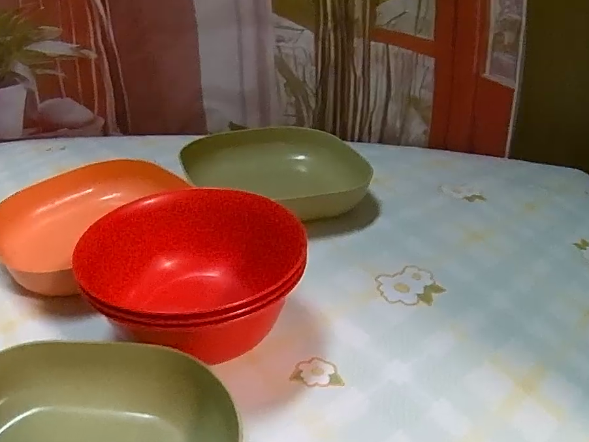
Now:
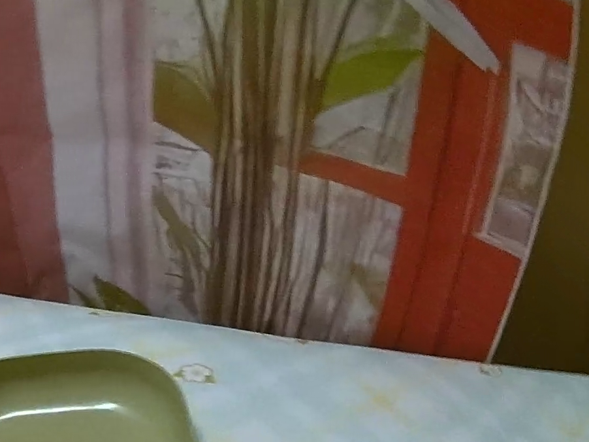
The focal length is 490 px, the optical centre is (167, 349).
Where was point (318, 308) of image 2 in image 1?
[390, 127]
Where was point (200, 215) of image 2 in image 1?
[308, 71]
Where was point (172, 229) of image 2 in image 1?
[288, 83]
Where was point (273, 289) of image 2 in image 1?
[359, 118]
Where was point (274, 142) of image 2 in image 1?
[353, 22]
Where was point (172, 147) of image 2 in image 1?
[286, 29]
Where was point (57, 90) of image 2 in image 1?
out of view
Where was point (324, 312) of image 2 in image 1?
[395, 130]
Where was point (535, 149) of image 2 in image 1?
[509, 21]
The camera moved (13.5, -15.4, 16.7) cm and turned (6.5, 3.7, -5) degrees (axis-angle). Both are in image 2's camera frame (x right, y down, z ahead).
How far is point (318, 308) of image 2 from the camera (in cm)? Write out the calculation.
Match in image 1: (390, 127)
Lens distortion: too large to triangulate
Depth by eye ~ 38.1 cm
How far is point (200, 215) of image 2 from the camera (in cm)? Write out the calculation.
Match in image 1: (308, 71)
Lens distortion: too large to triangulate
Depth by eye ~ 37.9 cm
